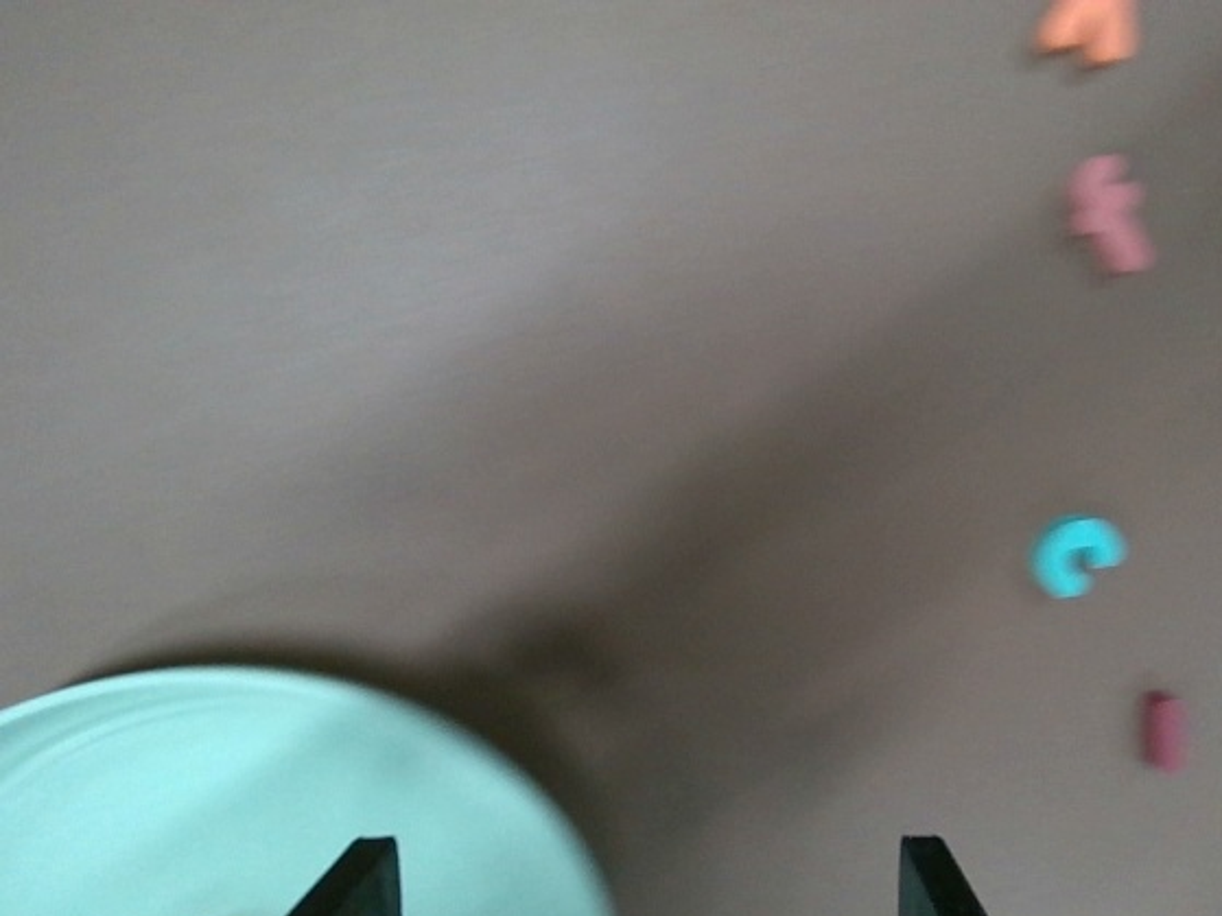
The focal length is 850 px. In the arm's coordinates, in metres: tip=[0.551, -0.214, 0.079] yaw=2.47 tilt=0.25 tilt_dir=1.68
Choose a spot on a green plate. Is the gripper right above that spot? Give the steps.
Green plate: pixel (178, 803)
Where the gripper would land: (617, 675)
Error right in the image ≈ -0.119 m
Error up in the image ≈ -0.023 m
Image right, in the arm's axes = (cos(yaw), sin(yaw)) = (cos(2.47), sin(2.47)) = (-0.783, 0.622)
Image up, in the arm's axes = (-sin(yaw), cos(yaw)) = (-0.622, -0.783)
Move = error right × image right + error up × image up = -0.119 × (-0.783, 0.622) + (-0.023) × (-0.622, -0.783) = (0.107, -0.056) m
Goal = tip + move = (0.551, -0.214) + (0.107, -0.056) = (0.658, -0.270) m
Length of the move = √(0.107² + (-0.056)²) = 0.121 m
Lined up (within 0.02 m)? 0.121 ≥ 0.02, so no
